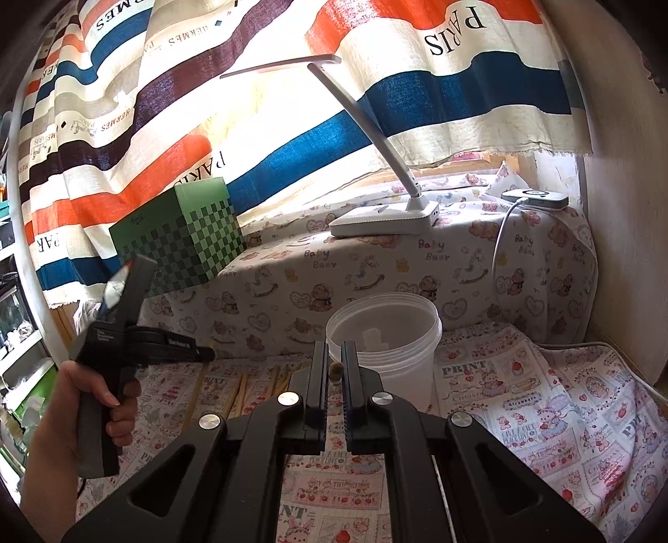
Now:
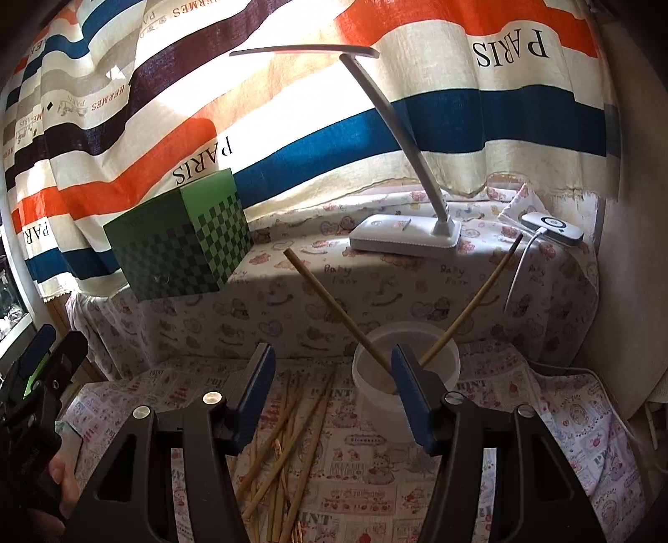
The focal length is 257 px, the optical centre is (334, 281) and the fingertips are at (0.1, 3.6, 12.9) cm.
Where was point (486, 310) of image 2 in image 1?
[476, 287]
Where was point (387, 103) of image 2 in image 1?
[352, 101]
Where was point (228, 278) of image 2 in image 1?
[218, 272]
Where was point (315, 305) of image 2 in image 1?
[299, 293]
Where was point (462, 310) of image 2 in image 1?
[450, 289]
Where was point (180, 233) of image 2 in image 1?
[174, 228]
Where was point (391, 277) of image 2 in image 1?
[370, 257]
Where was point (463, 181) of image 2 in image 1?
[424, 152]
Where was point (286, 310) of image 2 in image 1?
[272, 301]
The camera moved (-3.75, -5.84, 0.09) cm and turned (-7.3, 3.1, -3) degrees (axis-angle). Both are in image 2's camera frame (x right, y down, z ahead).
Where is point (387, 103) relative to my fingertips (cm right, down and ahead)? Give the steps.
Match in image 1: (352, 101)
Lens distortion: too large to triangulate
Depth ≈ 22.0 cm
Right of the camera ≈ 5.6 cm
Down from the camera ≈ -18.9 cm
From the fingertips = (right, down, depth) − fingertips = (5.6, -18.9, 22.0) − (0.1, 3.6, 12.9) = (5.5, -22.5, 9.1) cm
Is that point where the fingertips would close? no
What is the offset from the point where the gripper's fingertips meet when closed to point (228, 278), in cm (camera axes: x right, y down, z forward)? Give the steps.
Match in image 1: (218, 272)
Lens distortion: small
Corrected for the turn = (218, 272) rotated by (7.3, -3.1, 3) degrees = (201, 231)
Shift in y = 231 − 278 = -47 px
Pixels from centre = 231 − 281 = -50 px
Depth = (focal length × move down − pixels from centre × move ahead) / shift = (257 × (-5.84) − (-50) × 0.09) / (-47) = (-1500.88 − (-4.5)) / (-47) = -1496.38 / (-47) = 31.8 cm
Right of the camera ≈ -14.0 cm
Down from the camera ≈ -0.4 cm
From the fingertips = (right, down, depth) − fingertips = (-14.0, -0.4, 31.8) − (0.1, 3.6, 12.9) = (-14.1, -4.0, 18.9) cm
Is that point where the fingertips would close? no
